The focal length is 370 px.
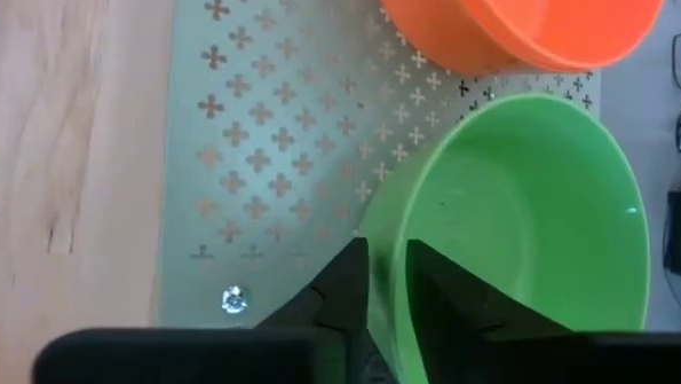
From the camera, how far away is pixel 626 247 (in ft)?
0.430

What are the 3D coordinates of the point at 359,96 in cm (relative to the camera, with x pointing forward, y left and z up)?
(13.9, -0.7, 3.6)

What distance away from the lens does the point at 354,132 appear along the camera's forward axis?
0.138 m

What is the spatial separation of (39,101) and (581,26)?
274mm

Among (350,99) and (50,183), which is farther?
(50,183)

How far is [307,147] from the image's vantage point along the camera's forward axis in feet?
0.430

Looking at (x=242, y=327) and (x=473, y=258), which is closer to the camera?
(x=242, y=327)

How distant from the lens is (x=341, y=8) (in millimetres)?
136

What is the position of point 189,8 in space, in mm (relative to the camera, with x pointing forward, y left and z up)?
(116, 47, 57)

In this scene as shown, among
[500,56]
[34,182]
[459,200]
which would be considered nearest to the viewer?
[500,56]

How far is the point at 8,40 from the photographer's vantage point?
205mm

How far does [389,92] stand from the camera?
0.474 ft

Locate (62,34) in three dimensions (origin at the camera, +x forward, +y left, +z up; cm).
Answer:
(21.5, 15.9, 9.0)

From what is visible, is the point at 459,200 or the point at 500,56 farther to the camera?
the point at 459,200

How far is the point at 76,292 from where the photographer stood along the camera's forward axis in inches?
8.58

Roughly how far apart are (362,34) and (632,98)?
2.277 meters

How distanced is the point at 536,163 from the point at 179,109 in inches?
5.07

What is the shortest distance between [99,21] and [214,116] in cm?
16.5

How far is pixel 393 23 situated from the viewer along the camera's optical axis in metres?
0.145

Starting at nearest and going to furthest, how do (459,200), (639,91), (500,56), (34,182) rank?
(500,56) < (459,200) < (34,182) < (639,91)

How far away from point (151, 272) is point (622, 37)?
0.863 ft

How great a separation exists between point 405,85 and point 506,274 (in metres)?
0.088

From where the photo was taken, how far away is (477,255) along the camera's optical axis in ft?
0.483
